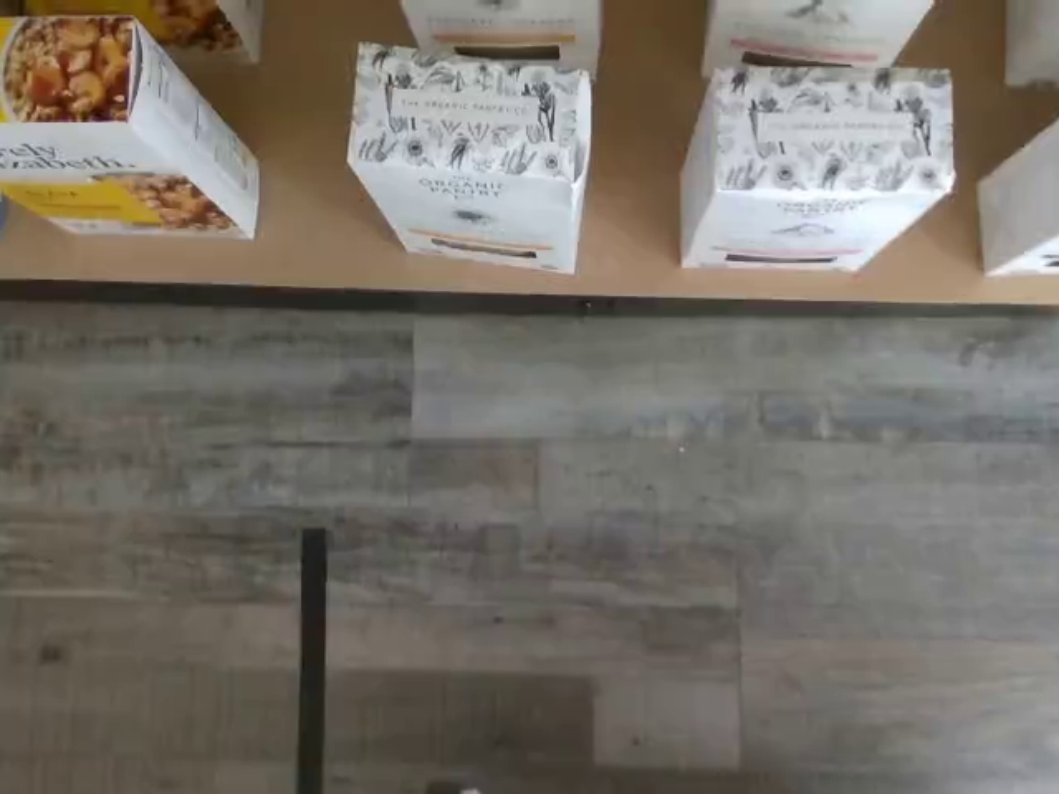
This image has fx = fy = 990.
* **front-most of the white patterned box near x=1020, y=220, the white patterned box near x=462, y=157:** white patterned box near x=462, y=157
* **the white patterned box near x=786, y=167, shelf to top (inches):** 7.3
